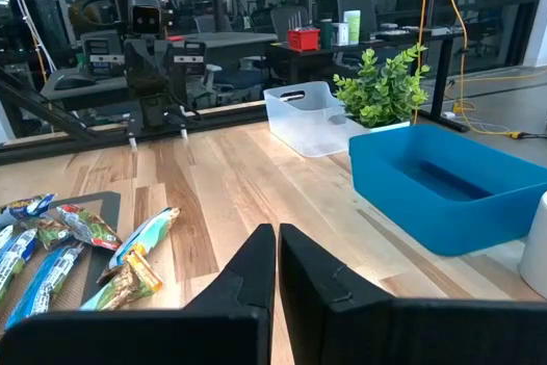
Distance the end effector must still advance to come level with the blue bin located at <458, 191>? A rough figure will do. 11 in
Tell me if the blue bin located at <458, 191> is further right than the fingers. yes
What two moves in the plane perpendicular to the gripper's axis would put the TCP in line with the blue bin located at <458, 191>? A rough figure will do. right 10 in, then down 4 in
